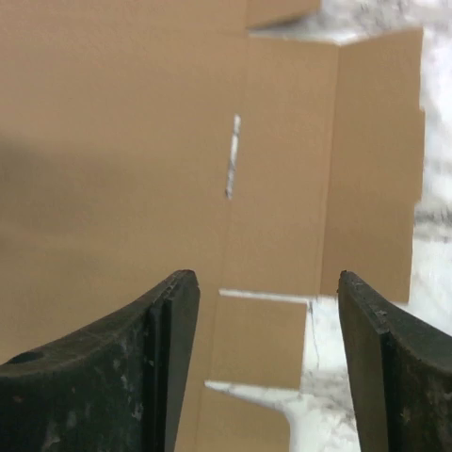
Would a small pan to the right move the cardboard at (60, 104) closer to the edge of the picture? yes
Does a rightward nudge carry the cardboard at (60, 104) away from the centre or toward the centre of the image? toward the centre
